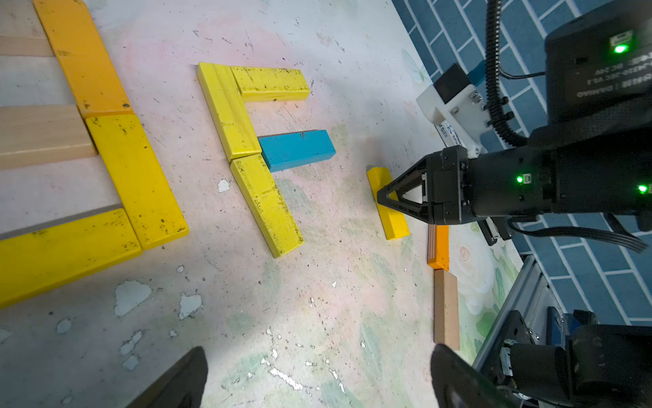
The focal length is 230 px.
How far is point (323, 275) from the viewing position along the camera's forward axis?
8.93 inches

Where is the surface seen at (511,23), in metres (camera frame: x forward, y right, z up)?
(0.455, 0.383, 0.363)

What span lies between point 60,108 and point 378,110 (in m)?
0.354

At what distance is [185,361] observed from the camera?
82 millimetres

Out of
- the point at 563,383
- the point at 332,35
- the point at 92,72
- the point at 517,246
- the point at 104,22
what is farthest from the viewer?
the point at 517,246

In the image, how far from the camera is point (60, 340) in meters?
0.128

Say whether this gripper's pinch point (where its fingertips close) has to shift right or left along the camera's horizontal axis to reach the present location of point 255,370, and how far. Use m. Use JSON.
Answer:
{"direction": "left", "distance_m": 0.047}

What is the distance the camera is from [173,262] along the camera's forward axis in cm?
16.6

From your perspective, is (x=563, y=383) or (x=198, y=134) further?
(x=563, y=383)

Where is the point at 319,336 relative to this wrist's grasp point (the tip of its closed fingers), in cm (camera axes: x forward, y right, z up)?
(11.1, 0.0, -4.9)

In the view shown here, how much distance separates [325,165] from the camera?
271 millimetres

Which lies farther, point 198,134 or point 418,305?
point 418,305

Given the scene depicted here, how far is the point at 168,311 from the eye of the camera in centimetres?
15.6

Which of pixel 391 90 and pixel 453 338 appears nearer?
pixel 453 338

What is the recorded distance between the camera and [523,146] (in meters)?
0.183

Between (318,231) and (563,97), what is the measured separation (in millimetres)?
199

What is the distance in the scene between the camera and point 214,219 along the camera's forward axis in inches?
7.42

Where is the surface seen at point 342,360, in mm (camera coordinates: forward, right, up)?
(212, 22, -123)

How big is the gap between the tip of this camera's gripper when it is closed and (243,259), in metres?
0.117

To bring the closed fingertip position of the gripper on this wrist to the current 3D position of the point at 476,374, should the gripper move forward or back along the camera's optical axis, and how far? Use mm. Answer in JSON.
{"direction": "back", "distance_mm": 22}

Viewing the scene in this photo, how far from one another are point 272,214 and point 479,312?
1.162 feet

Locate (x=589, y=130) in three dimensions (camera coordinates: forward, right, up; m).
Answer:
(0.137, 0.162, 0.050)

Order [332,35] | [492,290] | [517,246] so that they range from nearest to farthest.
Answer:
1. [332,35]
2. [492,290]
3. [517,246]

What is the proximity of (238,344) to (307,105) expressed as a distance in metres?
0.251

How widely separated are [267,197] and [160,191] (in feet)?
0.257

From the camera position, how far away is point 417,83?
478mm

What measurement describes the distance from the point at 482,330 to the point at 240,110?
1.405ft
